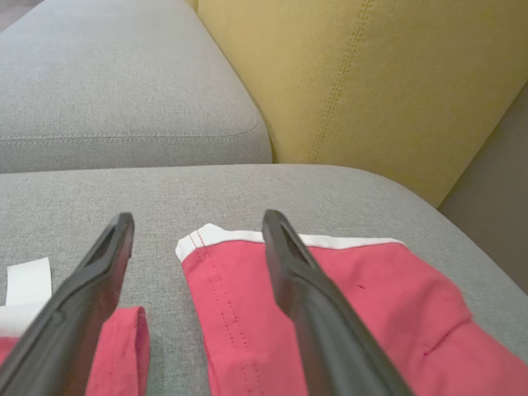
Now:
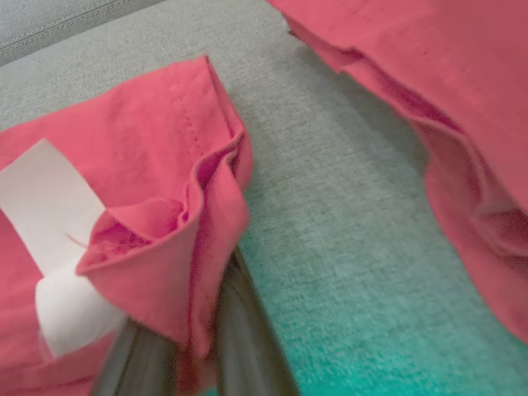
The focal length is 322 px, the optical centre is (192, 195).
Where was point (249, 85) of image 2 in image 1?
[161, 317]
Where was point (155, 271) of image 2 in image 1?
out of view
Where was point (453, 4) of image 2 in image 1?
[281, 348]
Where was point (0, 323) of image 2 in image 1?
out of view
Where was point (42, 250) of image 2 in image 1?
out of view
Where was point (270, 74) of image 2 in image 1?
[179, 312]
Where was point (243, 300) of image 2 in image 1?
out of view
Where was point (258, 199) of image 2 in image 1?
out of view
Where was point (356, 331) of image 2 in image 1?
out of view
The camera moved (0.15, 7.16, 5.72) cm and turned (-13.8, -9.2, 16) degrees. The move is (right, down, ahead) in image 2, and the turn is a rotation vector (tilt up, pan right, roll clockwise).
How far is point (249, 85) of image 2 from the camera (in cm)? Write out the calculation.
In image 1: (161, 317)
Lens distortion: small
With the camera's turn undone = (161, 317) rotated by (13.8, 9.2, -16) degrees = (235, 232)
Parallax in y = 232 − 85 = 147 px
Pixels from centre = 232 − 195 = 37 px
Depth = (focal length × move down − pixels from centre × move ahead) ÷ parallax = (322 × 7.16 − 37 × 5.72) ÷ 147 = (2305.52 − 211.64) ÷ 147 = 2093.88 ÷ 147 = 14.2 cm
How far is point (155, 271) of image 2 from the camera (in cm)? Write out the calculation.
In image 1: out of view, so can't triangulate
Estimated depth ≈ 7.1 cm
